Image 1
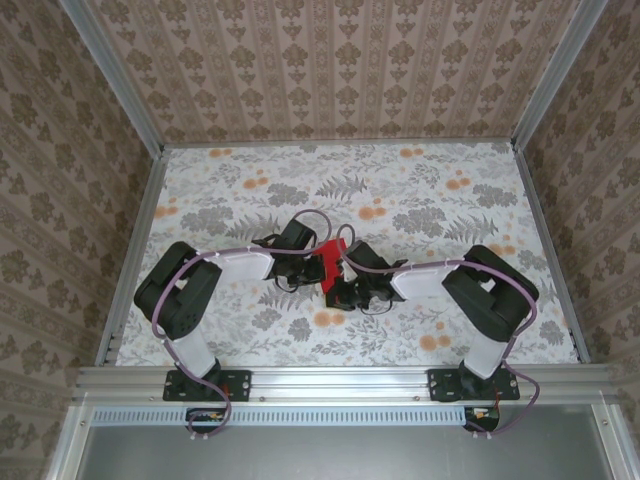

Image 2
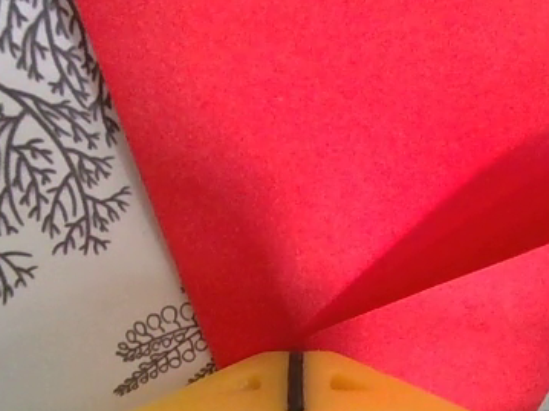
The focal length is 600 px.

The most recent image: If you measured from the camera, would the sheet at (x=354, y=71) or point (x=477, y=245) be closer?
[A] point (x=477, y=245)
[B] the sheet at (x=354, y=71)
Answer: B
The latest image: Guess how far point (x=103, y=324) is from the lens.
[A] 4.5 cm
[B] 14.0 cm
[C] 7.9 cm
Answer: C
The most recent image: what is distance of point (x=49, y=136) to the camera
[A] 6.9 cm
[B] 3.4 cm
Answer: A
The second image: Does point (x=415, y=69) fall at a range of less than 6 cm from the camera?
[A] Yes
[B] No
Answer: B
